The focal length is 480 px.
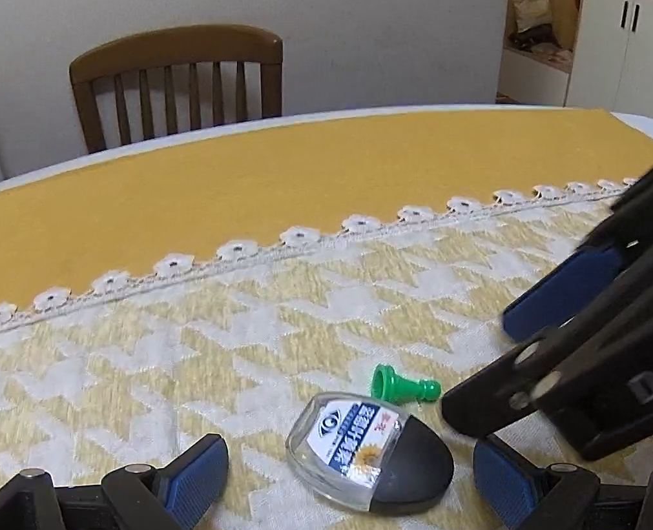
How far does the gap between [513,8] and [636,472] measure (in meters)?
3.128

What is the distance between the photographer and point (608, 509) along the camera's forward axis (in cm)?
8.2

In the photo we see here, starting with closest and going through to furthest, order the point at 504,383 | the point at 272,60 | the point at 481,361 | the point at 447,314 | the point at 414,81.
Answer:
the point at 504,383
the point at 481,361
the point at 447,314
the point at 272,60
the point at 414,81

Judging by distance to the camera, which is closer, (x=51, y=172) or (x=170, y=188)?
(x=170, y=188)

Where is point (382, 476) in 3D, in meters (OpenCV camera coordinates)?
(0.016, 0.063, 0.135)

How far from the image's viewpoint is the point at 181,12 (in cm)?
87.9

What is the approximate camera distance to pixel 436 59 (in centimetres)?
115.5

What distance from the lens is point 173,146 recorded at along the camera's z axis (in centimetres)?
37.8

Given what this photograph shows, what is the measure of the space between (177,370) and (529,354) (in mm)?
136

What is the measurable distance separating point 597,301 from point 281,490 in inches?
4.45

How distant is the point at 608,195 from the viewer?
31.8 cm

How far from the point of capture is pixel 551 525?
7.0 cm

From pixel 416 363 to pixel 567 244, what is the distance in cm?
14.0

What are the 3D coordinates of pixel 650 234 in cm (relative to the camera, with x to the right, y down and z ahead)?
(10.9, -1.4, 13.8)

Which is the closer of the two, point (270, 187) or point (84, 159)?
point (270, 187)

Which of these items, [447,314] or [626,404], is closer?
[626,404]

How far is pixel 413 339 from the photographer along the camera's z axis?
0.202 metres

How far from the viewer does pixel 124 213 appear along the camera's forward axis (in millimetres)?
294

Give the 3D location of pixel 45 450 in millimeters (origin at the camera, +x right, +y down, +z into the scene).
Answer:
(-110, 68, 154)

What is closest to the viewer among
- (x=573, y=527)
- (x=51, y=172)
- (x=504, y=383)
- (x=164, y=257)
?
(x=573, y=527)

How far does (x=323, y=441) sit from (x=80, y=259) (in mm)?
190

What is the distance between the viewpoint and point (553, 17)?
254.3 centimetres

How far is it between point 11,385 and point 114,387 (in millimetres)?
56
